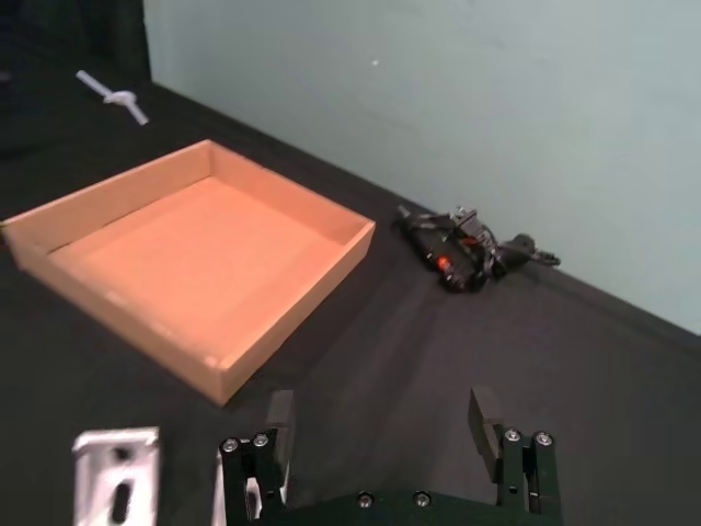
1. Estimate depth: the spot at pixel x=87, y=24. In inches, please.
approximately 32 inches
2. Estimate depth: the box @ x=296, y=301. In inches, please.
approximately 12 inches
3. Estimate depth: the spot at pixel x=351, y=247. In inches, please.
approximately 14 inches
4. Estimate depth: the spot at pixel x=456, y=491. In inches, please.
approximately 11 inches
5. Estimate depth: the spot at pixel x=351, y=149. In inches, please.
approximately 34 inches
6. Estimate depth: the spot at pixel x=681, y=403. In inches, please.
approximately 14 inches
